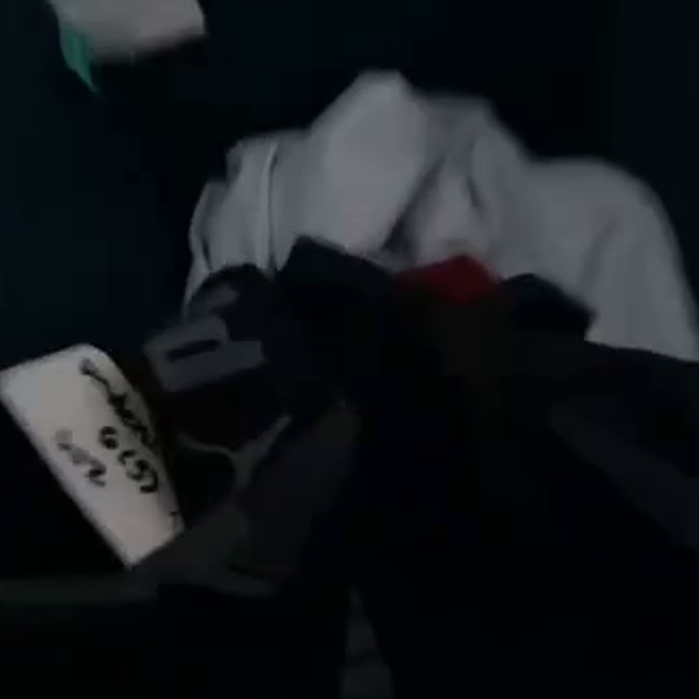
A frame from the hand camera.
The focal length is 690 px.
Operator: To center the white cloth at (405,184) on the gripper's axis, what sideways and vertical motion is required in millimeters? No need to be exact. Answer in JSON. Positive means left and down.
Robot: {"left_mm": 0, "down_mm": -2}
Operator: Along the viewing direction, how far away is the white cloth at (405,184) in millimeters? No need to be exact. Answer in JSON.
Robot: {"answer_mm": 316}
